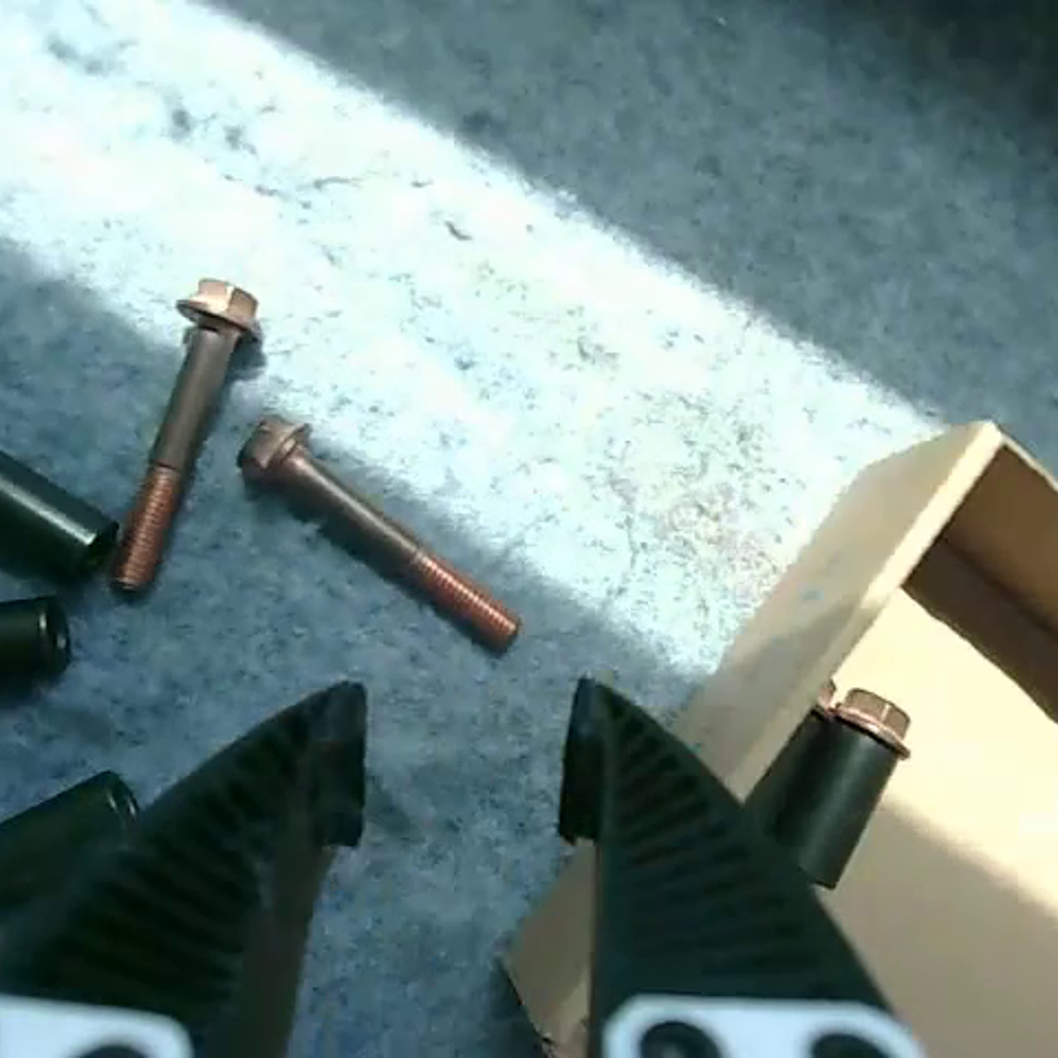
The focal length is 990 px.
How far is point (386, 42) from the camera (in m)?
0.256
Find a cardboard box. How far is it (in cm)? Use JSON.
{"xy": [955, 589], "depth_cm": 25.2}
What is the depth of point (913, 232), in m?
0.266
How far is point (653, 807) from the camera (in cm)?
10.3
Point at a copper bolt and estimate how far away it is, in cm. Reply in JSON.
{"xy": [862, 710], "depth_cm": 22.8}
